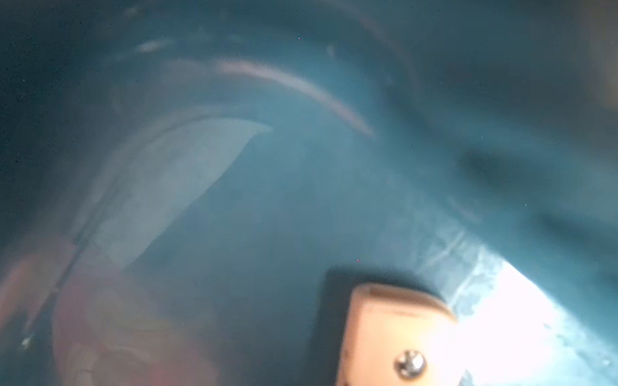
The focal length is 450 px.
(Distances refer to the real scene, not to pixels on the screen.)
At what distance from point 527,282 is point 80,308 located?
8.1 centimetres

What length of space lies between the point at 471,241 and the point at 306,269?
0.03 metres

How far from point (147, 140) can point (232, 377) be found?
43mm

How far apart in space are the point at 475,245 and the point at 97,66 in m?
0.07

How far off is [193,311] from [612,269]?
0.07m

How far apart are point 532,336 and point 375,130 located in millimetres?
46

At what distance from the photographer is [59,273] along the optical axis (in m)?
0.08

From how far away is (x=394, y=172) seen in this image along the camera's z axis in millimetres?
75

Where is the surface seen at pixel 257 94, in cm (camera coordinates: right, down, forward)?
(-0.8, -1.4, 7.3)

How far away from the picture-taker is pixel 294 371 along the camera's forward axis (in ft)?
0.27

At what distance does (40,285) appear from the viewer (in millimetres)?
83

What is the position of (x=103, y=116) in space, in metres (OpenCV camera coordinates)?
(-0.033, -0.011, 0.077)

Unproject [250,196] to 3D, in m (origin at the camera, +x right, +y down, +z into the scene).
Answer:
(-0.010, 0.001, 0.077)

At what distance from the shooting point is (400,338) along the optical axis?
7.2 centimetres

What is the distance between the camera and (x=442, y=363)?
72mm

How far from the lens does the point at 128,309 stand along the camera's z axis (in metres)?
0.08

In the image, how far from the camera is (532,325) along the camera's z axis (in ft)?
0.26

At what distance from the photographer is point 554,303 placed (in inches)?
3.03
